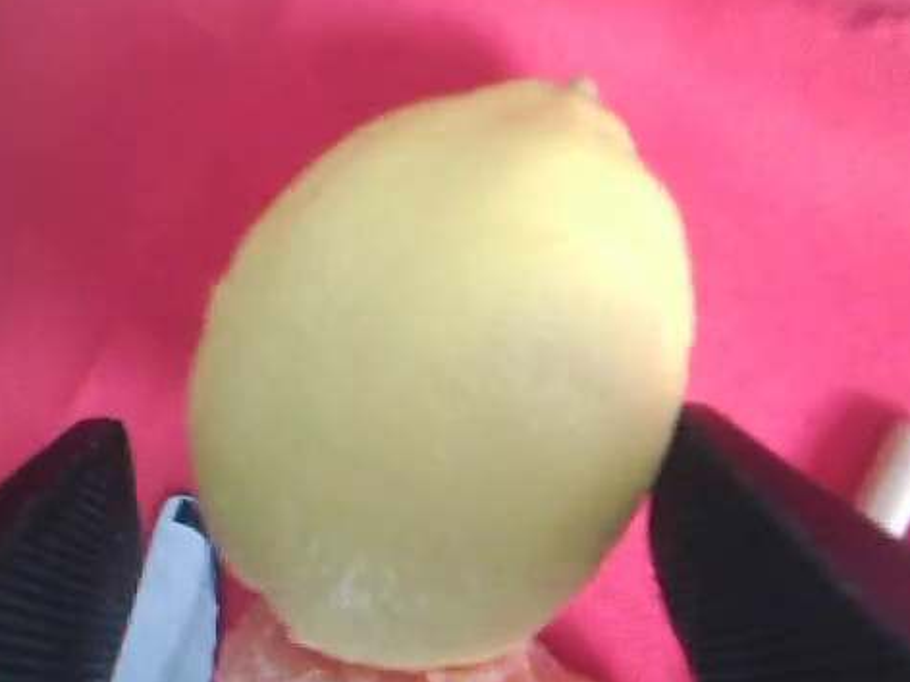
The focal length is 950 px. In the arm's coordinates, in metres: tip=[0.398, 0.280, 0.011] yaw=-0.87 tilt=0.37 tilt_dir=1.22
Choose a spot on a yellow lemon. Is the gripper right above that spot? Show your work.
Yellow lemon: at (442, 372)
Where the gripper would land: (393, 483)
Gap right in the image ≈ 0.008 m
Gap up in the image ≈ 0.018 m
Image right, in the arm's axes = (cos(yaw), sin(yaw)) = (cos(-0.87), sin(-0.87)) = (0.645, -0.764)
Image up, in the arm's axes = (-sin(yaw), cos(yaw)) = (0.764, 0.645)
Move = gap right × image right + gap up × image up = 0.008 × (0.645, -0.764) + 0.018 × (0.764, 0.645) = (0.019, 0.005) m
Goal = tip + move = (0.398, 0.280) + (0.019, 0.005) = (0.417, 0.285) m
Length of the move = √(0.019² + 0.005²) = 0.01965 m
Lined up (within 0.02 m)? 0.01965 < 0.02, so yes
